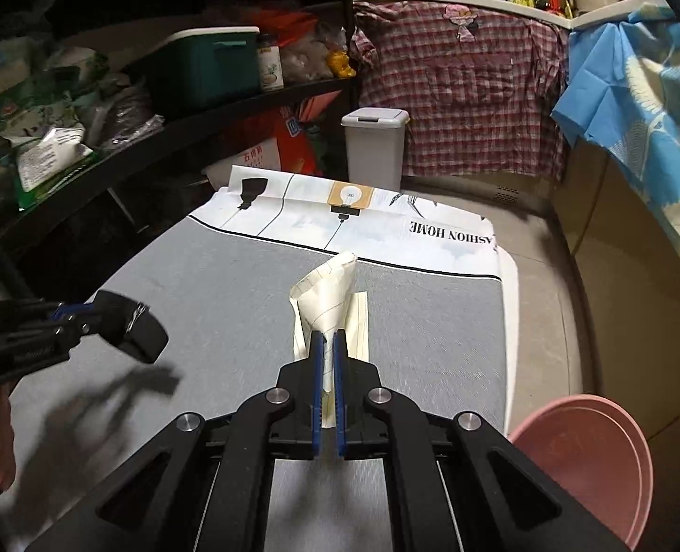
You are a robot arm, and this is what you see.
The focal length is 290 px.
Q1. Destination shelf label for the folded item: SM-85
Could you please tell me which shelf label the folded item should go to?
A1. The folded item should go to the shelf labelled SM-85.

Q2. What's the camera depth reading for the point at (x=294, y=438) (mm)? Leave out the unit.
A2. 66

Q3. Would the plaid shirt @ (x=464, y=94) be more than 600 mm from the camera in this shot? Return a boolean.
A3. true

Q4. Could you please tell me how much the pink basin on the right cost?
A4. I'm sorry, but the photo can't show what the basin cost.

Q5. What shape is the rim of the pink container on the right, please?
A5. Round

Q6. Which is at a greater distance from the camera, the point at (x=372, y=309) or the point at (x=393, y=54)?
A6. point at (x=393, y=54)

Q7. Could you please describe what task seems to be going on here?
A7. A gripper seems to be picking up or folding a pale cloth or paper-like item on the table.

